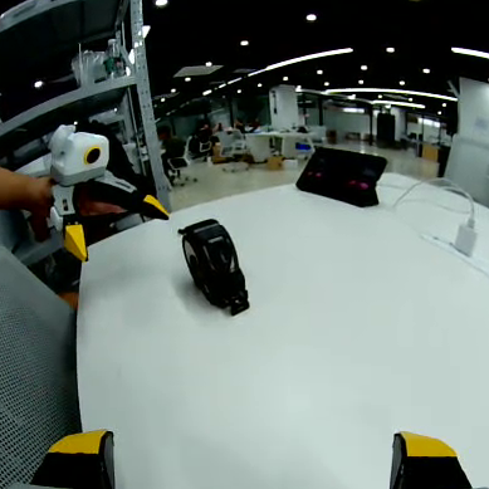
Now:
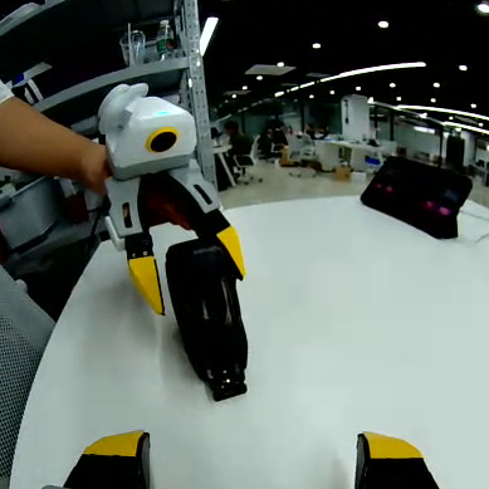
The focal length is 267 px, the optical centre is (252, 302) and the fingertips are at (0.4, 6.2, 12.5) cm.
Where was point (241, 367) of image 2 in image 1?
[244, 292]
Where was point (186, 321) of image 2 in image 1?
[201, 272]
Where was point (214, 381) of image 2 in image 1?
[229, 303]
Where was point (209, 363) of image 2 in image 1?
[223, 294]
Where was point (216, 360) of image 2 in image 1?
[229, 289]
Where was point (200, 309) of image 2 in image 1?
[208, 265]
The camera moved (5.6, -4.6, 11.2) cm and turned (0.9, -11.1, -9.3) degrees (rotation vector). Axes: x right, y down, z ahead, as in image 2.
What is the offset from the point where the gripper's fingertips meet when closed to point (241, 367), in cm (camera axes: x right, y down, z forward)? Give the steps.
Match in image 1: (244, 292)
Lens distortion: small
Corrected for the turn = (244, 292) rotated by (-0.9, 11.1, 9.3) degrees = (297, 299)
Disparity in y = 299 - 367 = -68 px
Pixels from centre = 299 - 302 = -3 px
Depth = (focal length × move down - pixels from centre × move ahead) / disparity = (267 × (-4.6) - (-3) × 11.2) / (-68) = (-1228.2 - (-33.6)) / (-68) = -1194.6 / (-68) = 17.6 cm
Right of the camera = (x - centre x) × depth / focal length = (241 - 252) × 17.6 / 267 = -0.7 cm
Down from the camera = (y - centre y) × depth / focal length = (367 - 302) × 17.6 / 267 = 4.3 cm
From the fingertips = (right, down, depth) - fingertips = (-0.7, 4.3, 17.6) - (0.4, 6.2, 12.5) = (-1.1, -1.9, 5.1) cm
Between the fingers? no
